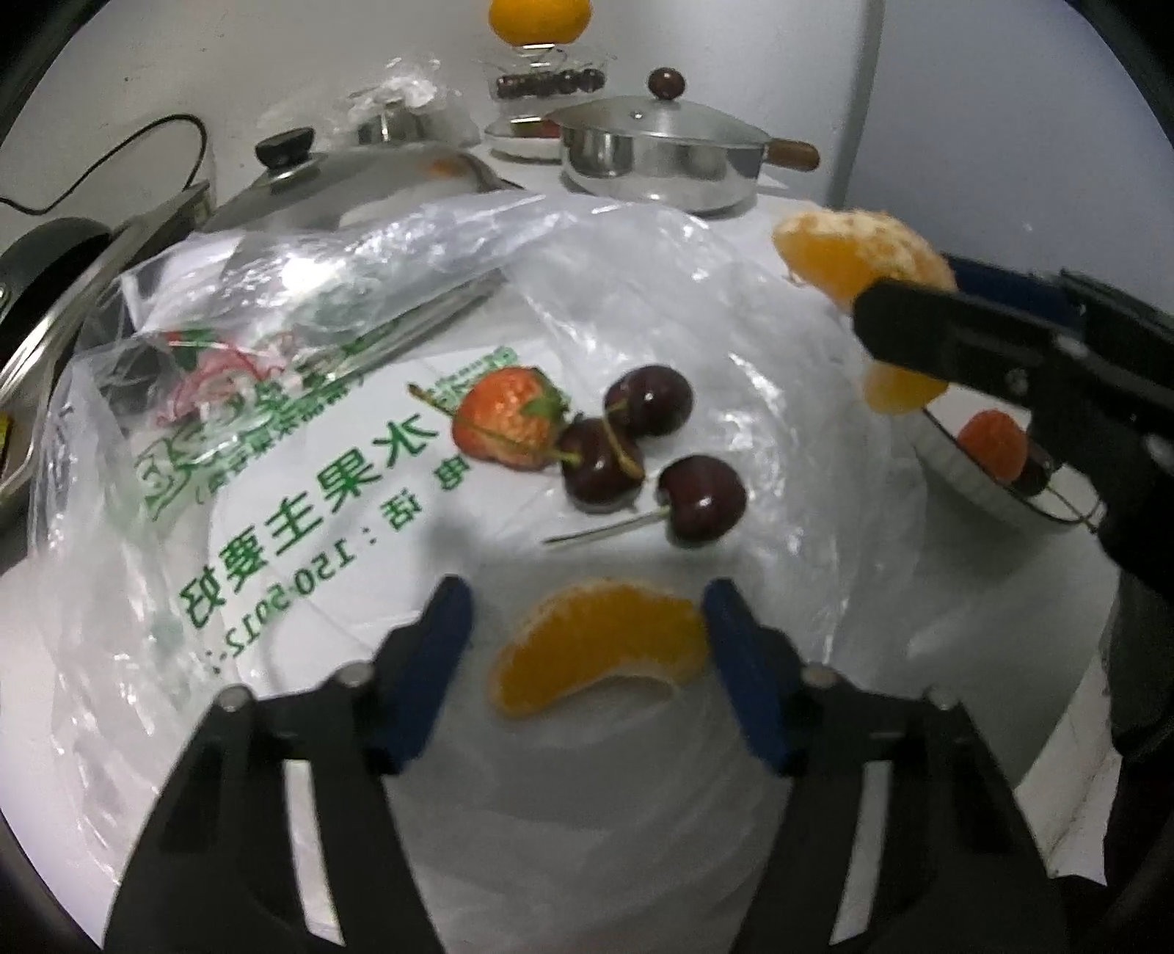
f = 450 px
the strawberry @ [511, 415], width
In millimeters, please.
approximately 33 mm
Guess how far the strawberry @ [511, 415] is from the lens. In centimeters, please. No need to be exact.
approximately 13 cm
